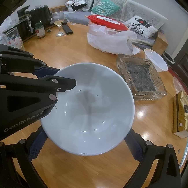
In this picture, how far from the camera is pixel (119, 115) (mm)? Just the number.
117
What's the z-distance of pixel (50, 60) from the camera (mm)? Just the number.
268
Estimate the camera's range to pixel (67, 90). Give it in mm. Just the number.
132
Estimate the distance that separates pixel (58, 169) and pixel (107, 100). Give it in mm. Just the number.
180
Tell me the distance from the viewpoint to pixel (81, 90). Give it in mm. Just the number.
140
camera to pixel (107, 100) distance pls
Give it in mm. Just the number.
135
Need to know the nearer one: pixel (95, 139) or pixel (58, 169).
pixel (95, 139)
